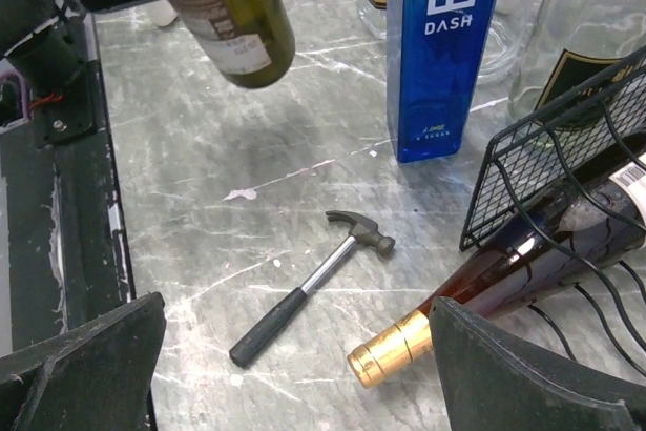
With x counting up from the image's left edge, would assigning the gold cap at (x=400, y=344)'s x to the green wine bottle at (x=240, y=28) by mistake give an x that is too small or too large?
Too large.
If this photo were flipped horizontally, which side of the green wine bottle at (x=240, y=28) would the gold cap at (x=400, y=344) appear on, right or left?
Left.
If you pan a magnifier downward starting at the photo's top edge, which of the green wine bottle at (x=240, y=28) or the gold cap at (x=400, y=344) does it pass over first?
The green wine bottle.
